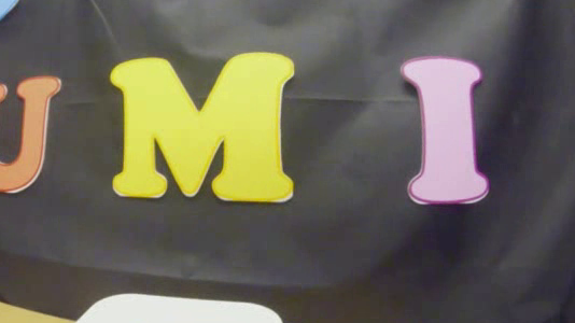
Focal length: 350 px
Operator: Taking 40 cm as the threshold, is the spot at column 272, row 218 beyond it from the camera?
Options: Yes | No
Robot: Yes
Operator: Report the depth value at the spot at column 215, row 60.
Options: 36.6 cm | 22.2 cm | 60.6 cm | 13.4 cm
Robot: 60.6 cm
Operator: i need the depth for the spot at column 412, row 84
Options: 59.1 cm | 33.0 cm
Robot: 59.1 cm
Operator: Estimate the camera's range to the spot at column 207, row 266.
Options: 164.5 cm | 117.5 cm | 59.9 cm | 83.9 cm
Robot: 59.9 cm
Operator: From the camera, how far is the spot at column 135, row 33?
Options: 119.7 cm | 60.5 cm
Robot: 60.5 cm
